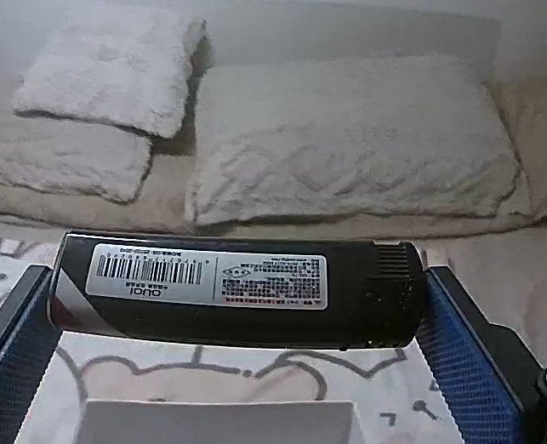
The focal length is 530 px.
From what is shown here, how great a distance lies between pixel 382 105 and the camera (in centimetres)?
107.3

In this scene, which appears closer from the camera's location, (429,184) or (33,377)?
(33,377)

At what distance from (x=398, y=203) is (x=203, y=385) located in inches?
21.03

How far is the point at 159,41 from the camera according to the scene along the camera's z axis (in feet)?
3.66

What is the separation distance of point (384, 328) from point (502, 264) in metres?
0.87

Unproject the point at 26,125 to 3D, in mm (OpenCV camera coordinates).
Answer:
(-536, -197, 1040)

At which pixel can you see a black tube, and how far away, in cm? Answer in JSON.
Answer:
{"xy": [236, 293], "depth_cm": 10.7}

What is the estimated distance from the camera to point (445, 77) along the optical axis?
3.706 feet

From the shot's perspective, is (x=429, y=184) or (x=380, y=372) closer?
(x=380, y=372)

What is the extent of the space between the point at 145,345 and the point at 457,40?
3.633 feet

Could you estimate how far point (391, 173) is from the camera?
100.0cm

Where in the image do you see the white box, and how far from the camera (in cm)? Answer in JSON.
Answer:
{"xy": [219, 416], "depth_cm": 48.3}

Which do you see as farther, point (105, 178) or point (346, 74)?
point (346, 74)

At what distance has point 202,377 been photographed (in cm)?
66.6

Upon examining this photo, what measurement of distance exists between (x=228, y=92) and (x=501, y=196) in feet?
2.07

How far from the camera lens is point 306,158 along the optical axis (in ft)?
3.29

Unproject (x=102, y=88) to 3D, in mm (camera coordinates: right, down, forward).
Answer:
(-367, -279, 1059)

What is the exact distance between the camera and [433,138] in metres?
1.02

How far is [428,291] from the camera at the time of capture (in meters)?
0.11
